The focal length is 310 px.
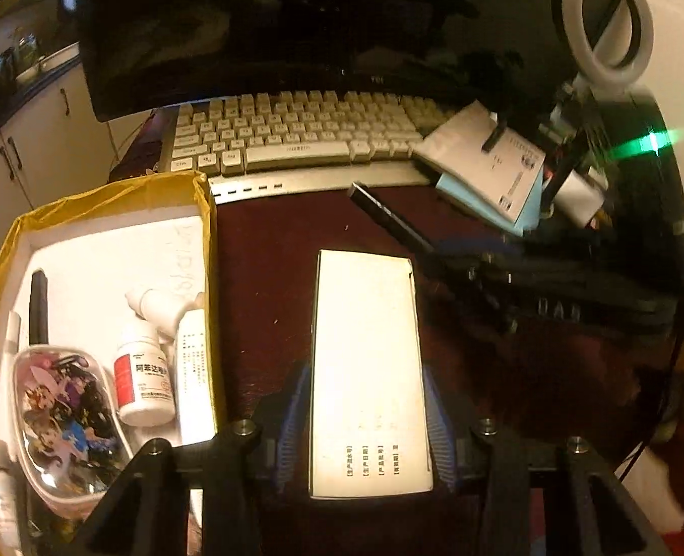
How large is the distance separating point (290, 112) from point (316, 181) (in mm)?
104

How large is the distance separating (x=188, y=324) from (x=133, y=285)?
0.082m

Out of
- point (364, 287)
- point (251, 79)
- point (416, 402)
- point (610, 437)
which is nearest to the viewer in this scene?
point (416, 402)

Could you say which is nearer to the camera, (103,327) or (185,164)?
(103,327)

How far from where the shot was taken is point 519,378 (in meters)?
0.202

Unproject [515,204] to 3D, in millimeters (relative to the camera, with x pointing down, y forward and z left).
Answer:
(-85, 303, -194)

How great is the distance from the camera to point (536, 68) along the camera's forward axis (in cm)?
34.5

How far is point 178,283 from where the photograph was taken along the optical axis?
0.673 feet

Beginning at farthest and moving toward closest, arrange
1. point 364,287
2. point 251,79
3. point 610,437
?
point 251,79 → point 610,437 → point 364,287

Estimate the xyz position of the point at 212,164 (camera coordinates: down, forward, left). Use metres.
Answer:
(-0.106, 0.260, 0.123)

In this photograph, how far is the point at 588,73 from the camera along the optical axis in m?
0.169

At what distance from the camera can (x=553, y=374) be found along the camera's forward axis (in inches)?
8.11

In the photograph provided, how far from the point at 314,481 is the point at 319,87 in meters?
0.393

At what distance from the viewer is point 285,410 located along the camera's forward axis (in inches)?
3.51

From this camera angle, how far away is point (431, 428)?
0.320 ft

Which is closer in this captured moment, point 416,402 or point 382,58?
point 416,402

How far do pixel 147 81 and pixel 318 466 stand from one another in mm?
390

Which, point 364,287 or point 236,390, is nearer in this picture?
point 364,287

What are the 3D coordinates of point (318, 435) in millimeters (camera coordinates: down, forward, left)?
(55, 99, 9)

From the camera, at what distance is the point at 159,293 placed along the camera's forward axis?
0.175m

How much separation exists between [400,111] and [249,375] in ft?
1.162

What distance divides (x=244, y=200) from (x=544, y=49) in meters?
0.499

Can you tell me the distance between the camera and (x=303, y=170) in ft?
0.980
